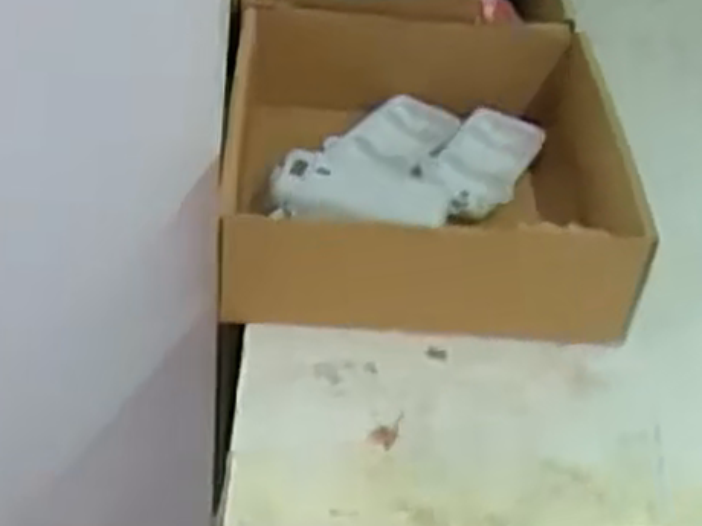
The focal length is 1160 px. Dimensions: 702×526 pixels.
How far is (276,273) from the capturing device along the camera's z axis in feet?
1.802

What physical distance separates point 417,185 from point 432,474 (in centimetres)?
17.4

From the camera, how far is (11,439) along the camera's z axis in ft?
2.396

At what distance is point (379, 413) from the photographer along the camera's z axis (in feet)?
1.762

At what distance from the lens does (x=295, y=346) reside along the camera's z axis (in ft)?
1.845

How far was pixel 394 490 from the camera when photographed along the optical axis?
0.508 m

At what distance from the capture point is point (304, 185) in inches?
24.14

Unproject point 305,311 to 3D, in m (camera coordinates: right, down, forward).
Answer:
(-0.022, 0.023, 0.565)

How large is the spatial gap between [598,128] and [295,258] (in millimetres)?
153

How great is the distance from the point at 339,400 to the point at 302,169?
0.450 ft

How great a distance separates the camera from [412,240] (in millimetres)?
542

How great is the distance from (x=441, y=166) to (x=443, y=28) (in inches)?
3.25

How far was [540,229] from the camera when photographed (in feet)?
1.763

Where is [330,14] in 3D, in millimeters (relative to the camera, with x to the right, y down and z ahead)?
(-12, -145, 666)

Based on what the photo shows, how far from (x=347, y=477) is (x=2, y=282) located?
0.834ft

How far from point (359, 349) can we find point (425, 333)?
36 mm

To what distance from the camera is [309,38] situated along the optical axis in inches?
26.54

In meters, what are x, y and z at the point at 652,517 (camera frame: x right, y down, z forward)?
(0.130, 0.109, 0.515)
